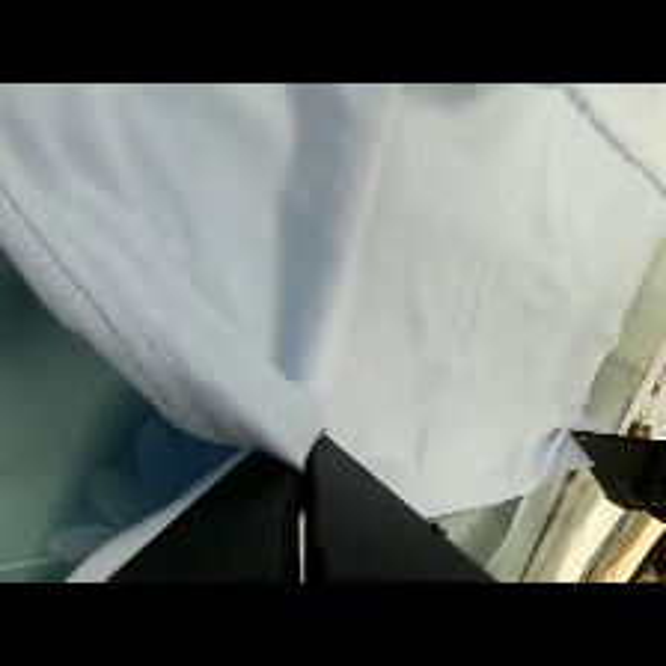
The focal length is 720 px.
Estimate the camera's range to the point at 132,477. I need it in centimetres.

23.0cm

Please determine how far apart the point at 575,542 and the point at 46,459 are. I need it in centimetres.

78.0cm

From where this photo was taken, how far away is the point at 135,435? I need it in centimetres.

22.4cm

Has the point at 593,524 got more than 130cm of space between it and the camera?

No

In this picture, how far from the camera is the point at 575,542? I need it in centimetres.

84.6cm

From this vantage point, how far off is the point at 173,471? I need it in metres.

0.244m

